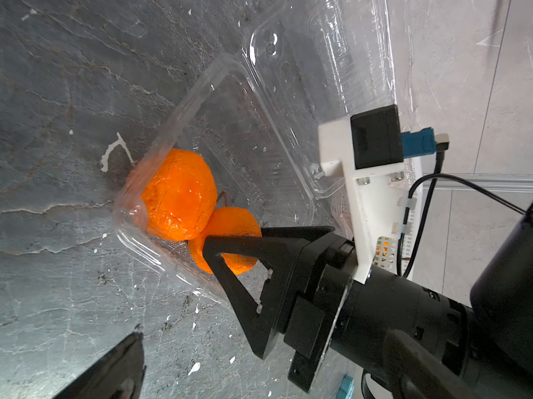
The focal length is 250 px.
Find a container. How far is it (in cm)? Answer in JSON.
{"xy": [261, 145], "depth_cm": 27.5}
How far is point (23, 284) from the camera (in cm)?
12.8
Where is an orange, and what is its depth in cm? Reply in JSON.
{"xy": [178, 196], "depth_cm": 15.0}
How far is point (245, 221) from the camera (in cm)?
17.9
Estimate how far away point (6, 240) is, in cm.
12.2
